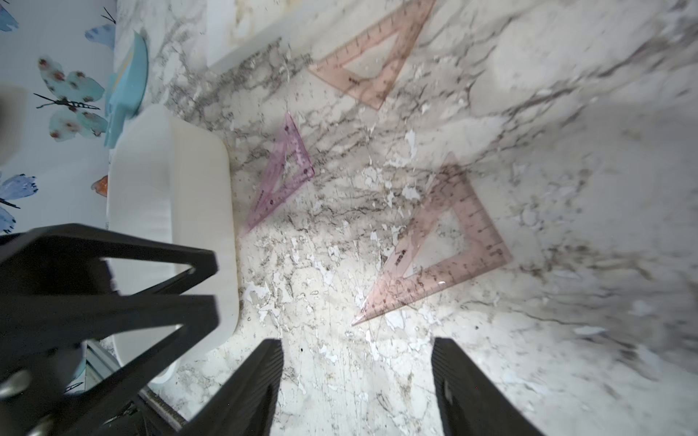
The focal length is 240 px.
**Question:** I'm trying to tell which is farther from the camera, the spot at 324,46 or the spot at 566,180.
**Answer:** the spot at 324,46

**Question:** What's the depth of the spot at 116,235 in this frame?
**Answer:** 5.2 inches

**Question:** Is the spot at 137,205 located more distant from the camera compared to the spot at 546,336?
**Answer:** yes

**Question:** The spot at 375,127 — depth?
**Answer:** 7.3 inches

**Question:** What's the range from the camera to the spot at 192,328?
**Answer:** 4.5 inches

